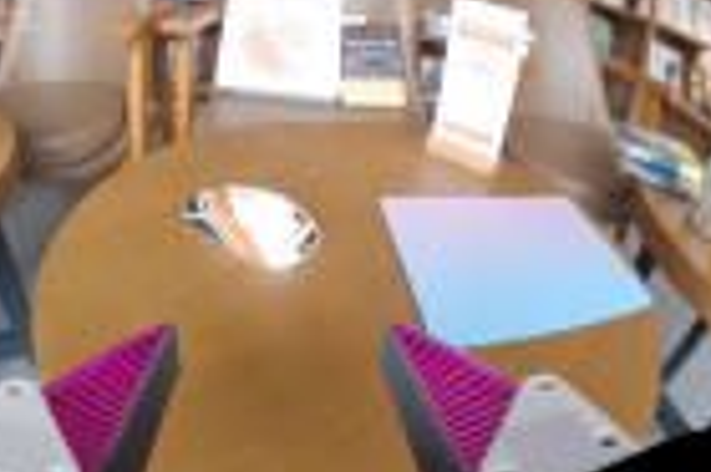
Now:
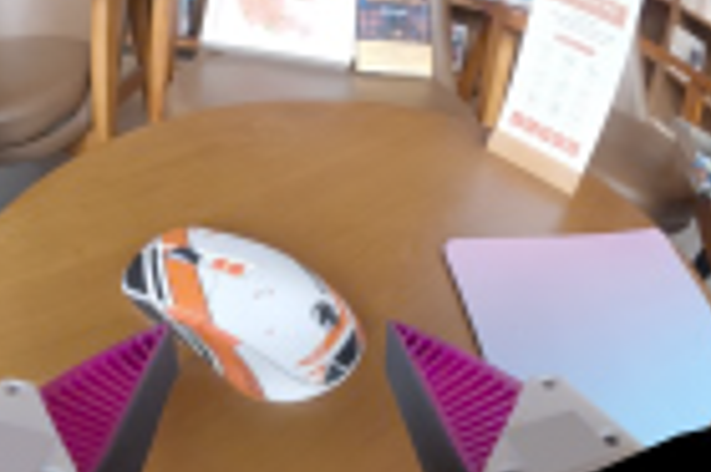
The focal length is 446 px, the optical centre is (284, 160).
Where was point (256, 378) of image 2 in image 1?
[261, 252]
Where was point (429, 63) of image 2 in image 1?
[402, 95]
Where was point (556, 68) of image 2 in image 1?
[469, 86]
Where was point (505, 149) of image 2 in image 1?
[438, 147]
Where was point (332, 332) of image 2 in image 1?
[301, 225]
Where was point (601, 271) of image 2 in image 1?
[500, 218]
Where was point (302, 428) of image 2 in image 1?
[286, 280]
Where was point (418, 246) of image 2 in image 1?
[363, 200]
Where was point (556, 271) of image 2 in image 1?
[461, 216]
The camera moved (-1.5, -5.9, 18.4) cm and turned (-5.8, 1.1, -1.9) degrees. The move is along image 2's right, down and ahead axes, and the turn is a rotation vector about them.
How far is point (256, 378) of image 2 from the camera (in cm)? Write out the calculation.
Same point in image 1: (261, 252)
Lens distortion: too large to triangulate
Depth by eye ≈ 18.2 cm
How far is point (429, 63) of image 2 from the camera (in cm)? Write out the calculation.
Same point in image 1: (402, 95)
Lens distortion: too large to triangulate
Depth by eye ≈ 80.8 cm
